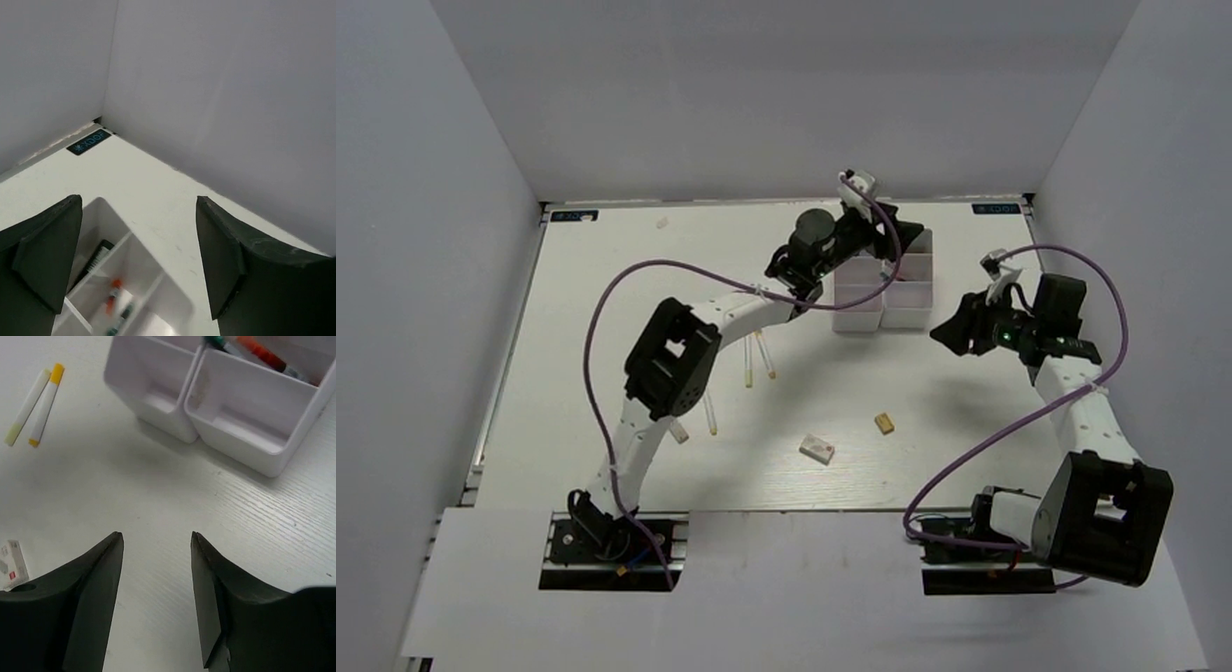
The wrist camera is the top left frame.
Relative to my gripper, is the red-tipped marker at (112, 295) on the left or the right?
left
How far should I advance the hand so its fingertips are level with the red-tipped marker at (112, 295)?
0.6 in
